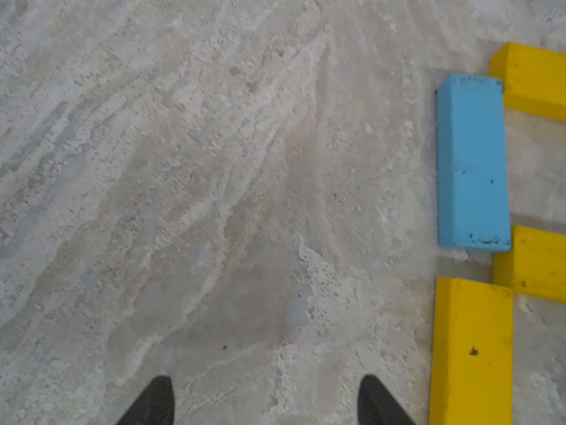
Determine the left-right offset of the yellow top block near [556, 267] from the fingertips. Give it in cm. Reply in plain English.
To line the gripper up with the yellow top block near [556, 267], it needs to move 13.9 centimeters to the right.

How far in front of the tool tip does the yellow top block near [556, 267] sit along the approach axis, ignoring sideways offset? Give it in cm. Reply in plain English.
The fingertips would draw even with the yellow top block near [556, 267] after a forward move of 6.6 centimeters.

